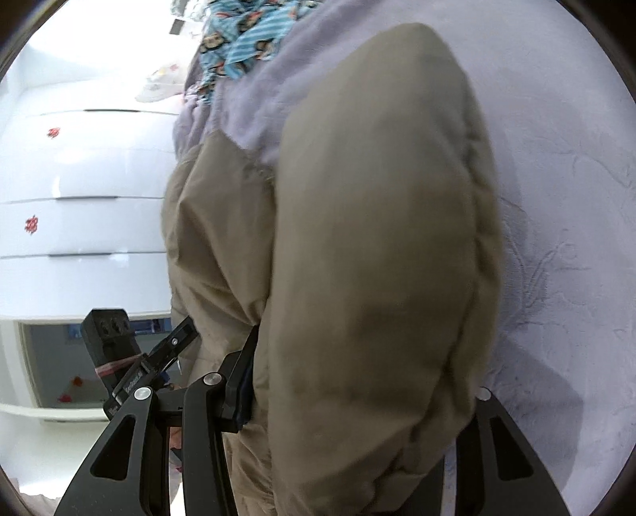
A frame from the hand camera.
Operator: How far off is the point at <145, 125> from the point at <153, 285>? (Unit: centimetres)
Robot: ~125.5 centimetres
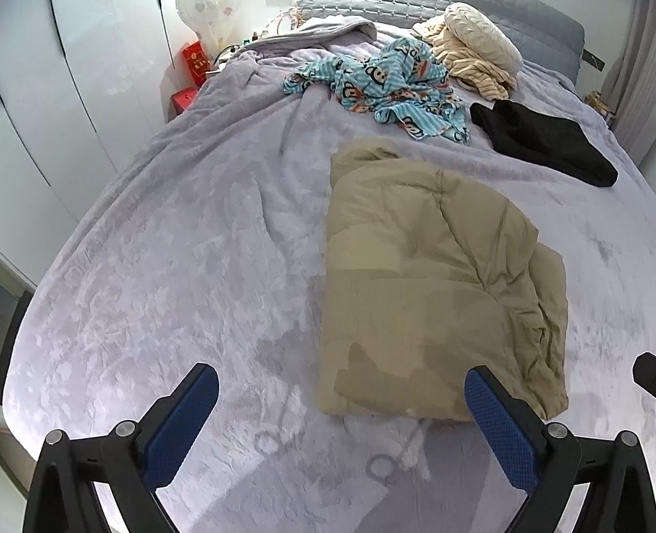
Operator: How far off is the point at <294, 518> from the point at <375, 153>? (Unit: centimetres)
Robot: ~45.5 centimetres
